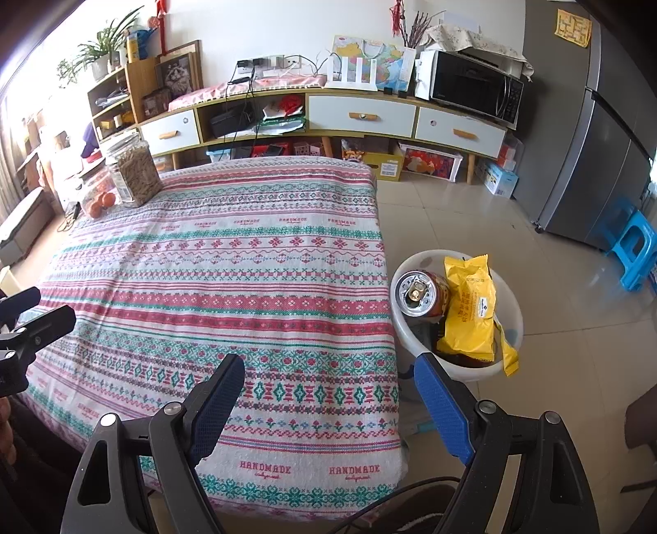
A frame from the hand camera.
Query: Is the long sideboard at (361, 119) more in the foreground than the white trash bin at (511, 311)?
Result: No.
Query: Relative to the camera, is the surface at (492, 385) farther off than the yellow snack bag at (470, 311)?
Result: Yes.
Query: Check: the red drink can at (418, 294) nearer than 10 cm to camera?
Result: No.
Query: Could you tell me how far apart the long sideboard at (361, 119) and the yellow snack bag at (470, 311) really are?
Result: Somewhere around 1022 mm.
